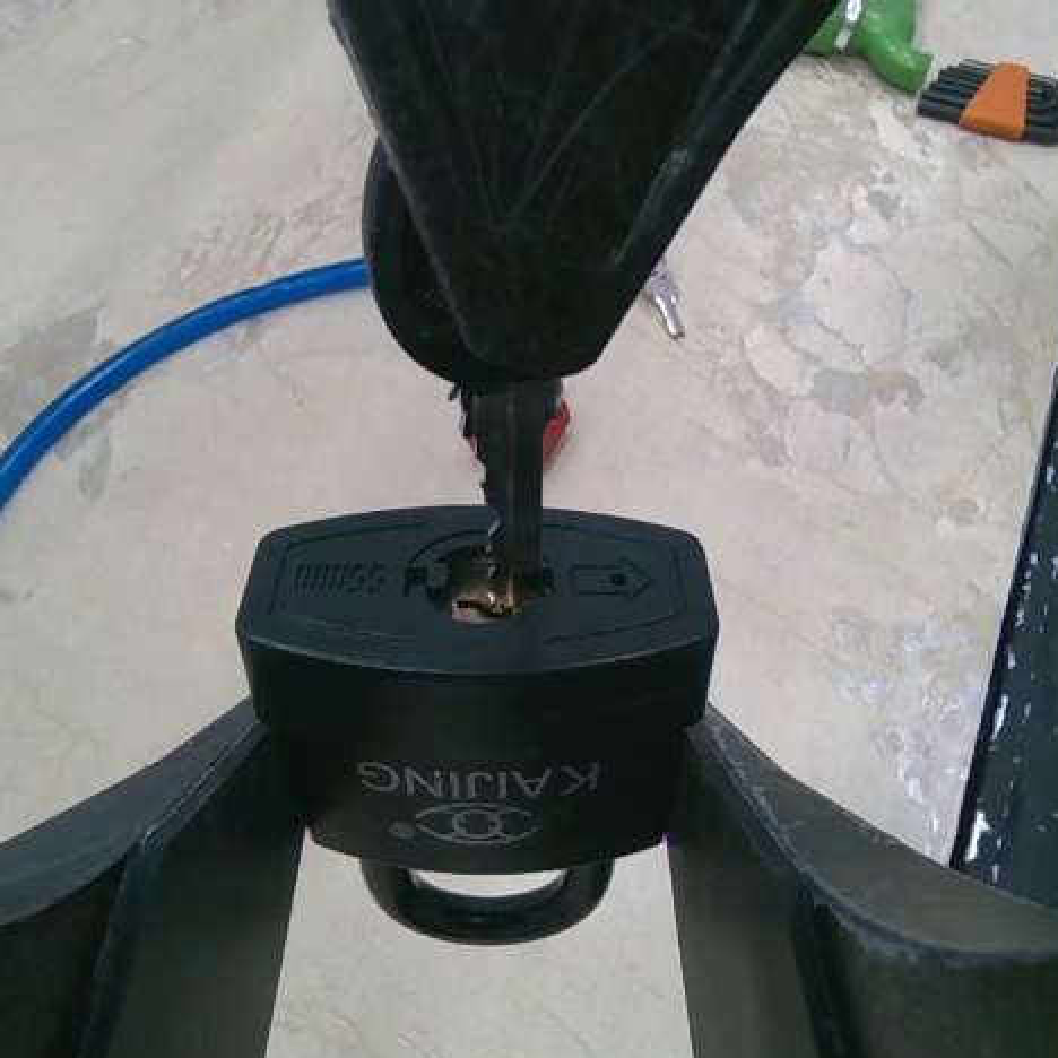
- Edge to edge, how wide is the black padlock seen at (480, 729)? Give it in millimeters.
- around 53 millimeters
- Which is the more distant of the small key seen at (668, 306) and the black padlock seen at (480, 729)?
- the small key
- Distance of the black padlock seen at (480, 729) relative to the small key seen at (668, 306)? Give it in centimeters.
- around 37.2 centimeters
